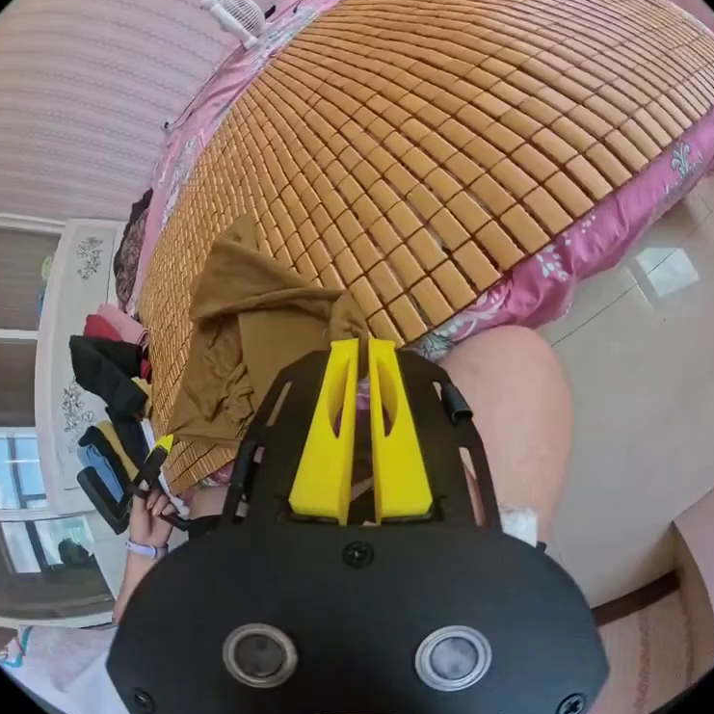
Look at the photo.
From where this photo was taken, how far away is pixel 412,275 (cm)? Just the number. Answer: 21.9
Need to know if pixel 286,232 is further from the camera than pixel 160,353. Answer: No.
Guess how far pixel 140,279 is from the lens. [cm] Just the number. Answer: 90.5
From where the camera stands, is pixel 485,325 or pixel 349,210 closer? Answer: pixel 485,325
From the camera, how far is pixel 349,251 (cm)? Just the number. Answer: 25.7
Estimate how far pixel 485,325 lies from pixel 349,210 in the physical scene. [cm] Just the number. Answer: 17.7
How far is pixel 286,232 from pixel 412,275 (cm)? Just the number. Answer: 18.8
